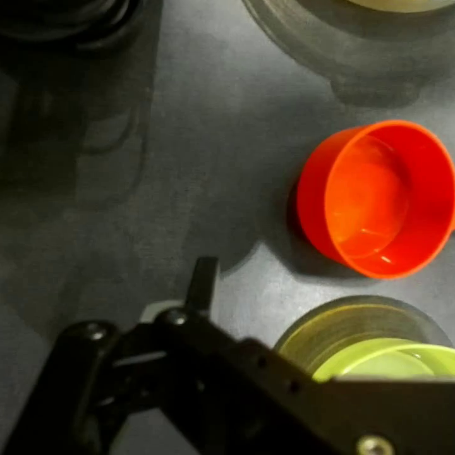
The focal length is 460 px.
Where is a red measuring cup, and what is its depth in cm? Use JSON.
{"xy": [382, 207], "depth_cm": 25.5}
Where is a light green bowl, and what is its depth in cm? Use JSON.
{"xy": [394, 367], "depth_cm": 26.5}
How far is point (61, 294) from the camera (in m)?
0.249
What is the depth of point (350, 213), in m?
0.254
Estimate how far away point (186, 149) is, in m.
0.249
